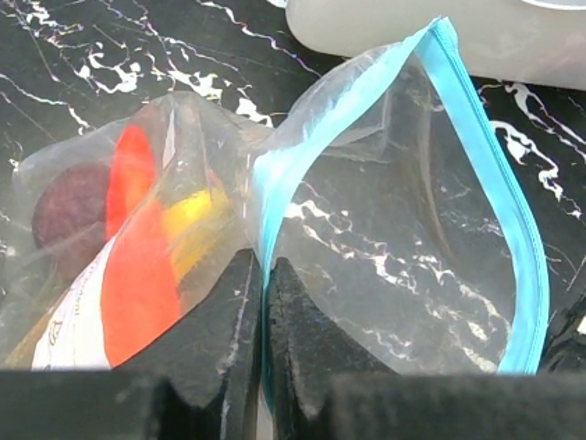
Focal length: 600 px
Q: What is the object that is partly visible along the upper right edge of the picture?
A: A pale plastic container
Q: How far back from the lens is the spot at 505,124?
A: 44.1 cm
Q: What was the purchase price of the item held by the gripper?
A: The photo cannot tell.
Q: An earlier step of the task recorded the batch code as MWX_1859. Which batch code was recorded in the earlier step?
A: The recorded batch code was MWX_1859.
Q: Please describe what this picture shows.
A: A dark two-fingered gripper holds the blue-edged opening of a clear zip bag containing colourful items, on a black surface with white veining, with a pale container nearby.
Q: please estimate depth for the bag at 389,215
A: 39.7 cm
